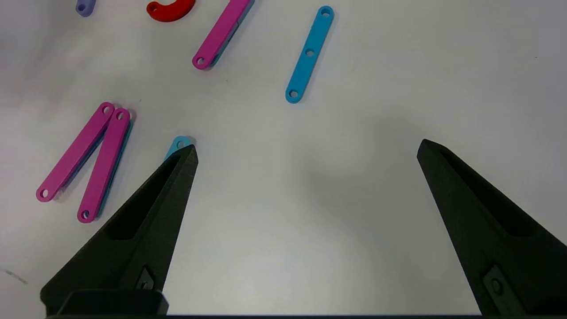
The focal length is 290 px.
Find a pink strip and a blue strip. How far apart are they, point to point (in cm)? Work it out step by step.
Pink strip: at (87, 138), depth ~ 31.8 cm
Blue strip: at (325, 13), depth ~ 32.4 cm
Offset across the image ~ 30.1 cm
Depth offset = 32.4 - 31.8 = 0.6 cm
Total distance = sqrt(offset across the image**2 + depth offset**2) = sqrt(30.1**2 + 0.6**2) = 30.1 cm
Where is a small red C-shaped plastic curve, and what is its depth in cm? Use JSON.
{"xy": [166, 13], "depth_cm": 34.3}
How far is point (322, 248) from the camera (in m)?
0.278
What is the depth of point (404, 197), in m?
0.279
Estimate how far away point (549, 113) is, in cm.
28.0
